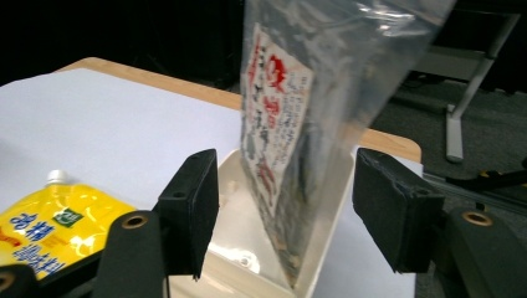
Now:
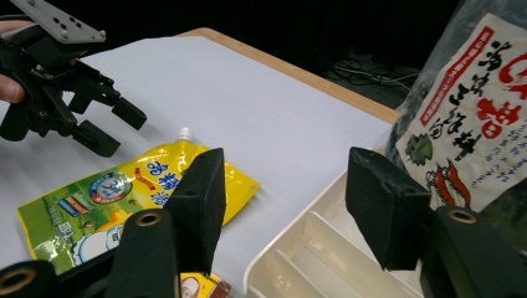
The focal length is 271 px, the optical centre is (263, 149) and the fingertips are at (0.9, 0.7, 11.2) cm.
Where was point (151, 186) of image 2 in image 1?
[15, 243]
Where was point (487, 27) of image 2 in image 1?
[257, 35]
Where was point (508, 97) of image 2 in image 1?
[272, 92]
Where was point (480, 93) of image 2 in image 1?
[262, 91]
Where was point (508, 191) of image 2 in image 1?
[286, 171]
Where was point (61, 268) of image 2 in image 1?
out of view
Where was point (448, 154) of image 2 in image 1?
[260, 147]
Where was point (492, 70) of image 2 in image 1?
[263, 70]
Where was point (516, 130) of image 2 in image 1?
[280, 119]
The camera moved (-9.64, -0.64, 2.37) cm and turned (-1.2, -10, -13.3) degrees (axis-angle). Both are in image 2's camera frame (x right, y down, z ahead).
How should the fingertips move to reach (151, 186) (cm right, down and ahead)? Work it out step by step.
Same point in image 1: (15, 243)
Lens distortion: small
Corrected for the turn = (15, 243) rotated by (1.2, 10, 13.3) degrees = (80, 179)
Parallax in x = 80 − 151 = -71 px
Pixels from centre = 80 − 263 = -183 px
Depth = (focal length × move right − pixels from centre × move ahead) / parallax = (271 × (-9.64) − (-183) × 2.37) / (-71) = (-2612.44 − (-433.71)) / (-71) = -2178.73 / (-71) = 30.7 cm
Right of the camera ≈ -12.8 cm
Down from the camera ≈ 4.3 cm
Offset = (right, down, depth) − fingertips = (-12.8, 4.3, 30.7) − (0.9, 0.7, 11.2) = (-13.7, 3.6, 19.5) cm
Between the fingers? no
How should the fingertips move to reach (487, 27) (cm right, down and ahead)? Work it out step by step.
Same point in image 1: (257, 35)
Lens distortion: small
Corrected for the turn = (257, 35) rotated by (1.2, 10, 13.3) degrees = (332, 33)
Parallax in x = 332 − 487 = -155 px
Pixels from centre = 332 − 263 = 69 px
Depth = (focal length × move right − pixels from centre × move ahead) / parallax = (271 × (-9.64) − 69 × 2.37) / (-155) = (-2612.44 − 163.53) / (-155) = -2775.97 / (-155) = 17.9 cm
Right of the camera ≈ 15.0 cm
Down from the camera ≈ -8.1 cm
Offset = (right, down, depth) − fingertips = (15.0, -8.1, 17.9) − (0.9, 0.7, 11.2) = (14.1, -8.8, 6.7) cm
Between the fingers? no
